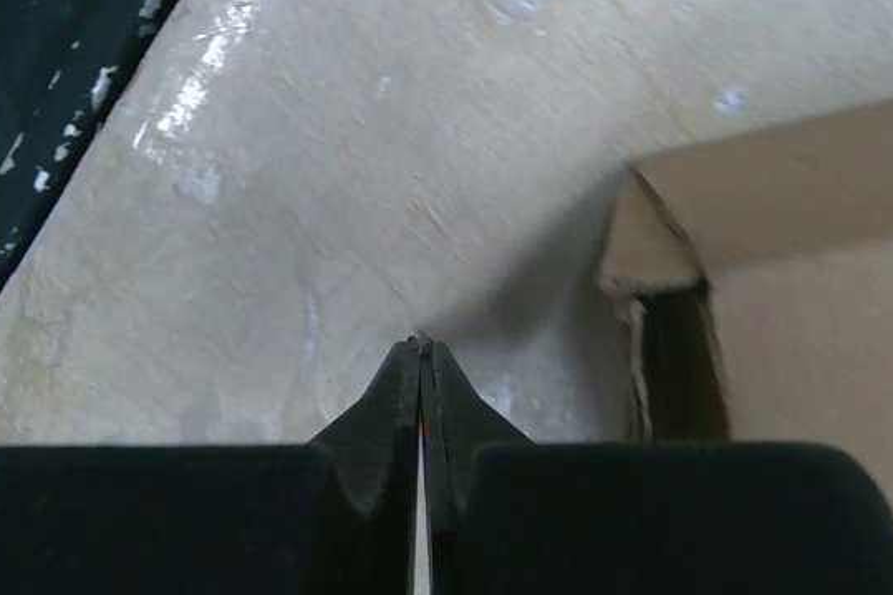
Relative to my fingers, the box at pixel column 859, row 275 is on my right.
